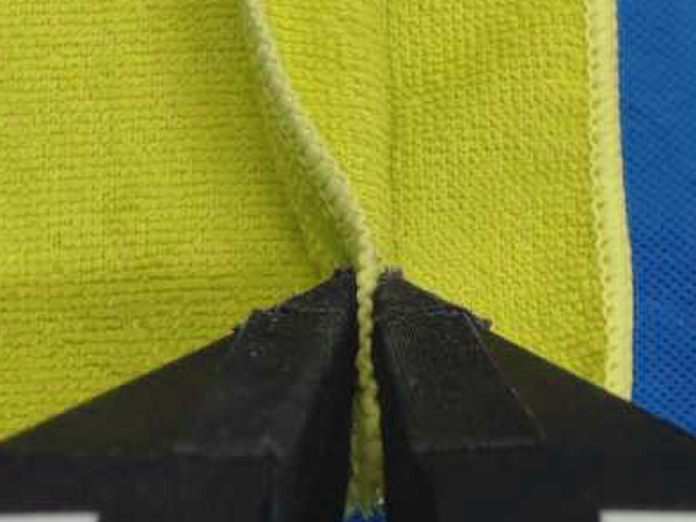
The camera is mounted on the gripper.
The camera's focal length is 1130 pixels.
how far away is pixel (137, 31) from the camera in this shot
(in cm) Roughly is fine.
17
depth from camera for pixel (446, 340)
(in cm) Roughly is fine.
11
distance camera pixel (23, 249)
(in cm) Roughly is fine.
17
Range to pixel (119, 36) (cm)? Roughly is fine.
17
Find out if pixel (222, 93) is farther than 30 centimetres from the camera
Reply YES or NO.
NO
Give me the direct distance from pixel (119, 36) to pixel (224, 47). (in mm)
16
